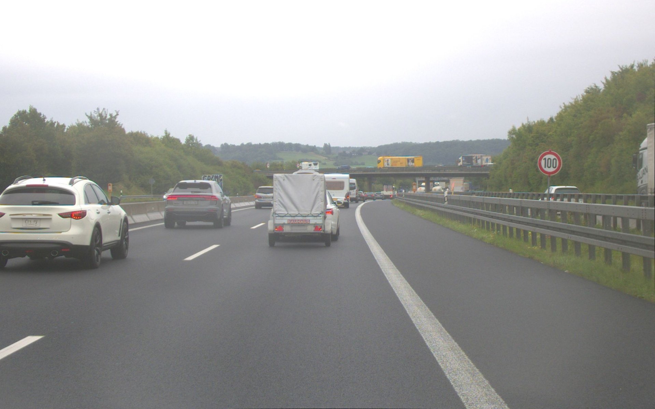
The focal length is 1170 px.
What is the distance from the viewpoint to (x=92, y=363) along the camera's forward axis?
32.3 feet

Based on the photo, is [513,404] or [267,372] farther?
[267,372]

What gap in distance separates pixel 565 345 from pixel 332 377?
312cm

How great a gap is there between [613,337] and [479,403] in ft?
13.1

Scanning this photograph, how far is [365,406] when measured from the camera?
803cm

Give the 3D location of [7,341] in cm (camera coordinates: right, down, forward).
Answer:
(-303, 133, 1114)

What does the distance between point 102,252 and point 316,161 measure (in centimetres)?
841

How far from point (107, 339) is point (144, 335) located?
0.78 metres

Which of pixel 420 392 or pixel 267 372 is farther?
pixel 267 372

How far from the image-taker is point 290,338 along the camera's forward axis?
11.4 metres

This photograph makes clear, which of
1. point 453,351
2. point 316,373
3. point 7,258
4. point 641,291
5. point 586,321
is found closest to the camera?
point 316,373

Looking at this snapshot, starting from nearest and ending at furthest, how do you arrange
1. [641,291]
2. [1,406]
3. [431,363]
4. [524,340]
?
[1,406]
[431,363]
[524,340]
[641,291]

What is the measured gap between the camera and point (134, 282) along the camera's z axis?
703 inches

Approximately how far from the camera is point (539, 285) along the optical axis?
17.7m

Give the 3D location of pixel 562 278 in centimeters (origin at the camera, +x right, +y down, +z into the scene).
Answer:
(390, 129, 1926)

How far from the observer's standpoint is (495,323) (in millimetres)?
12825

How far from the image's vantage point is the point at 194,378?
917 centimetres

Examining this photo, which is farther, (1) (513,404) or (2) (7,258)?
(2) (7,258)

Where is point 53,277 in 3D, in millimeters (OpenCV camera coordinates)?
(-4534, 1288, 19491)

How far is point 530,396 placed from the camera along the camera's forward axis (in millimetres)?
8391

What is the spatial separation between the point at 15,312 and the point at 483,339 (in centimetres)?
547

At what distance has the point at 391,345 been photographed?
36.1 feet

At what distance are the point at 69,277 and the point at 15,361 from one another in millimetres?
9589
